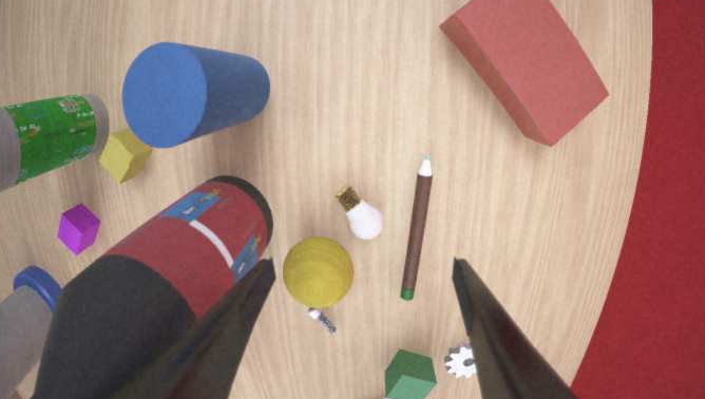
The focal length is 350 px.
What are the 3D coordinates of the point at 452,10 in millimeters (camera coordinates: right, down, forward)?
(54, -109, 176)

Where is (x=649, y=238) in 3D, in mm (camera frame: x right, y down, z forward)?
(502, 62, 447)

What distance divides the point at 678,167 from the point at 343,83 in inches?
21.18

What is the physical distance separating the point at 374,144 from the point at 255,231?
83 millimetres

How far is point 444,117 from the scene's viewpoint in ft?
0.644

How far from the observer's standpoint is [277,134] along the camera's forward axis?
8.06 inches

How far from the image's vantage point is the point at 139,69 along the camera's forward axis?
11.4 cm

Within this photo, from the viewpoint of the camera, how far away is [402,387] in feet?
0.748

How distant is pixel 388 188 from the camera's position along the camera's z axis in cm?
21.1

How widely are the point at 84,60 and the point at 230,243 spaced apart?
187 mm

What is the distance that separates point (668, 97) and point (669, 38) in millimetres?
102

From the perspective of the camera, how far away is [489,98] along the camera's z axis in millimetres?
191

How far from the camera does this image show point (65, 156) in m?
0.171

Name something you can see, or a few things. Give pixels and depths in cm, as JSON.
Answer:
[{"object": "ball", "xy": [318, 271], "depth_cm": 18.7}, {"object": "block", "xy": [527, 57], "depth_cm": 14.8}, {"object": "cylinder", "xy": [190, 92], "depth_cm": 11.6}, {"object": "bolt", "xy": [322, 319], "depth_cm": 23.6}, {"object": "bulb", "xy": [359, 213], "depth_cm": 20.0}, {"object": "bottle", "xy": [137, 307], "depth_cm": 9.3}]

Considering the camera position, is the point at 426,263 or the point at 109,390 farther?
the point at 426,263

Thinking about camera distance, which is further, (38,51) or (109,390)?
(38,51)

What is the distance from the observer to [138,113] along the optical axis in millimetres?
119
